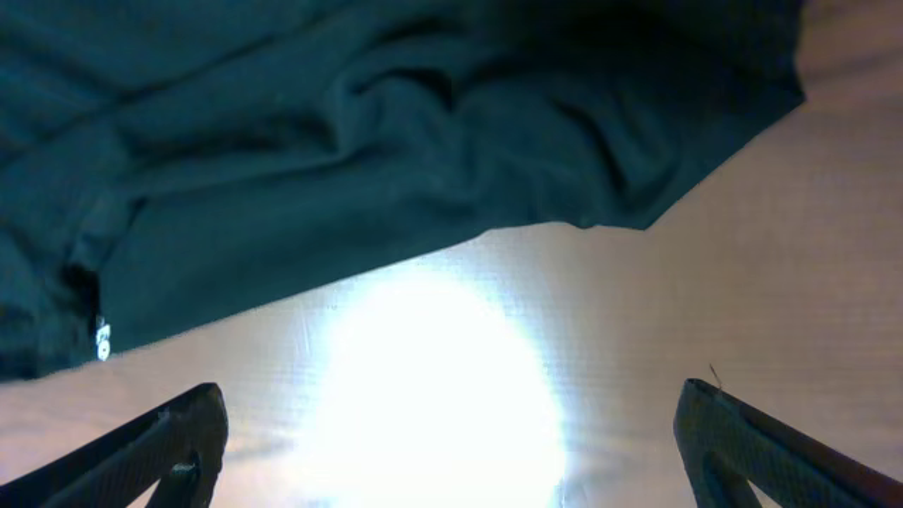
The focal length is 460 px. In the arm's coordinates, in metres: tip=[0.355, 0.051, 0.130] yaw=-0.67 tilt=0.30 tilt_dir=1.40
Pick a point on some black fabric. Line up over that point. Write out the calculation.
Black fabric: pixel (261, 146)
Spot straight below the gripper: (489, 274)
Offset right in the image: about -0.117 m
Offset up in the image: about 0.064 m
Image right, in the arm's axes = (cos(yaw), sin(yaw)) = (cos(-0.67), sin(-0.67)) = (0.784, -0.621)
Image up, in the arm's axes = (-sin(yaw), cos(yaw)) = (0.621, 0.784)
Move = offset right * image right + offset up * image up = -0.117 * (0.784, -0.621) + 0.064 * (0.621, 0.784) = (-0.052, 0.123) m
Target = tip + move = (0.355, 0.051) + (-0.052, 0.123) = (0.303, 0.174) m
Length of the move = sqrt((-0.052)^2 + 0.123^2) = 0.134 m
Lined up to begin with (within 0.02 m)? 0.134 >= 0.02, so no
